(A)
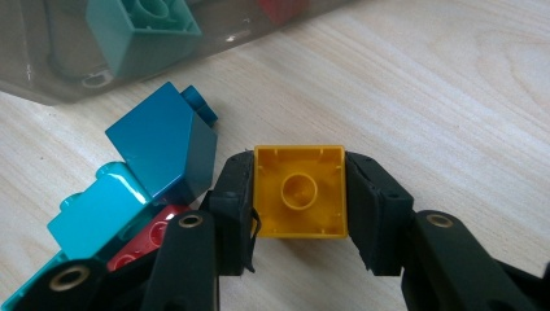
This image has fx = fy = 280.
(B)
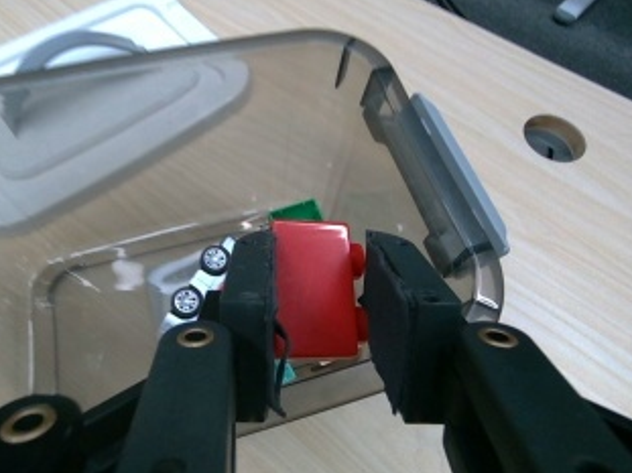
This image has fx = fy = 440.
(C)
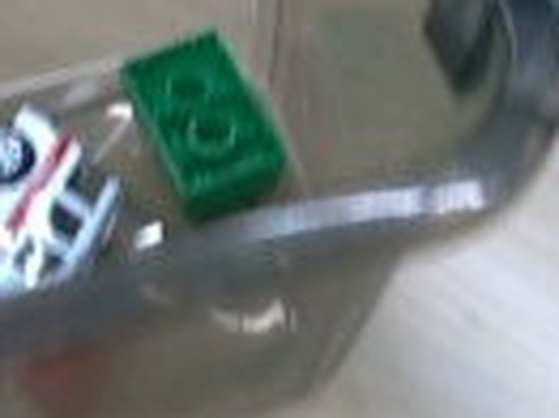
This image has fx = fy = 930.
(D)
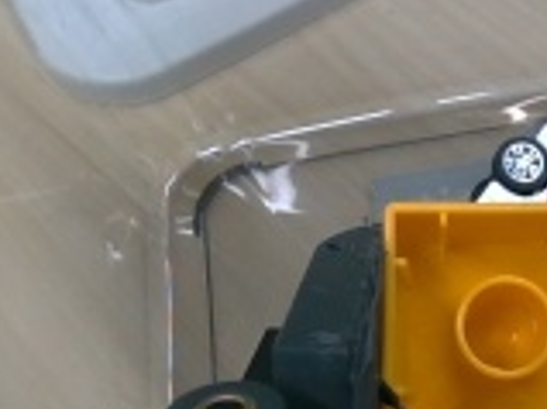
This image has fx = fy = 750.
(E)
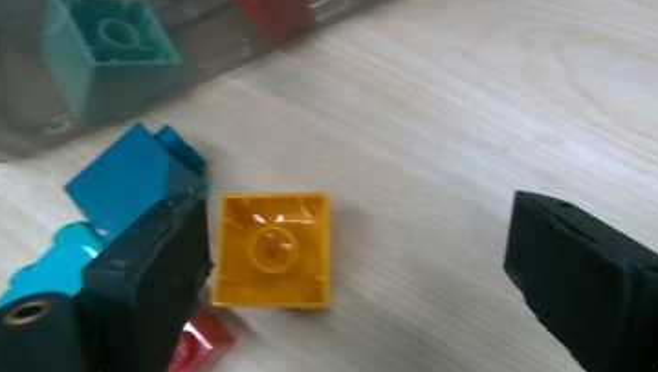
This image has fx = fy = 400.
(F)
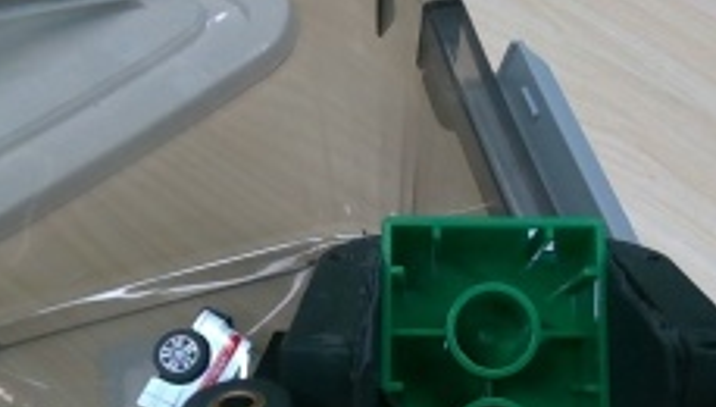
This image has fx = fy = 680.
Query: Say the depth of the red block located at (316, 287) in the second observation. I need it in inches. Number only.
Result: 4.1
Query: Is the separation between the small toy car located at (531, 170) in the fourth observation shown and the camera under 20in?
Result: Yes
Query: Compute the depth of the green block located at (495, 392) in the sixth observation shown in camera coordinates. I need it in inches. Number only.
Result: 3.5
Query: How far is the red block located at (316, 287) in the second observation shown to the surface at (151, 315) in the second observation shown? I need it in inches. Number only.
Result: 7.7
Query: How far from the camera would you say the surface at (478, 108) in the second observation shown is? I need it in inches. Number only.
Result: 14.9
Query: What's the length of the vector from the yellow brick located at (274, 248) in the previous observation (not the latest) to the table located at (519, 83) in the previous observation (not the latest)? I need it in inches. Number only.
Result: 4.1
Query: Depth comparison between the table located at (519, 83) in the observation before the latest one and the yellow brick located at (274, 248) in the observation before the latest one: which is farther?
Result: table
